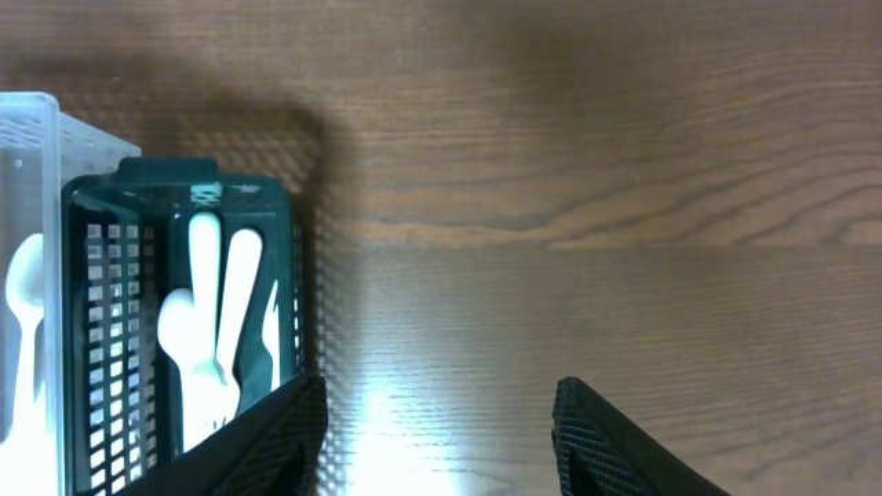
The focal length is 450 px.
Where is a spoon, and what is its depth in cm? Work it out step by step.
Pixel: (25, 266)
Opposite edges: (24, 240), (24, 427)
Size in pixels = 427 - 240 = 187 px
True size ≈ 13.6 cm
Distance = focal length * true size / size in pixels = 450 * 13.6 / 187 = 32.7 cm
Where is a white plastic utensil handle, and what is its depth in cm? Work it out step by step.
Pixel: (245, 243)
Opposite edges: (220, 365), (250, 229)
Size in pixels = sqrt((250 - 220)^2 + (365 - 229)^2) = 139 px
True size ≈ 9.9 cm
Distance = focal length * true size / size in pixels = 450 * 9.9 / 139 = 32.1 cm
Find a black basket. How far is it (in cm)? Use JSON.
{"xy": [130, 207], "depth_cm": 27.8}
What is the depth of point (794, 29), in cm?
33.6
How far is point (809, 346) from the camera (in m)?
0.338
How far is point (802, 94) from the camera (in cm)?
33.7
